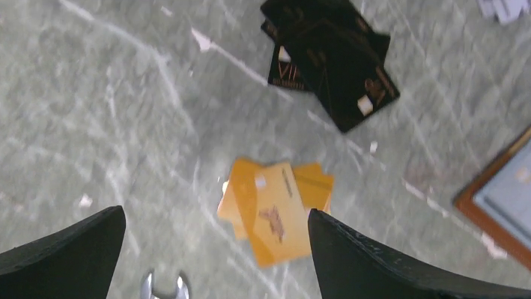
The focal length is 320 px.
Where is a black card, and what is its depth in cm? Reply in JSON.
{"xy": [347, 78], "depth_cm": 25.3}
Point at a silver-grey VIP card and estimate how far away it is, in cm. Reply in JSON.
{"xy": [510, 198], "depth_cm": 25.2}
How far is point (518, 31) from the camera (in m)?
0.239
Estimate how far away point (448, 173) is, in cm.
26.4
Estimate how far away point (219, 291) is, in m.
0.307
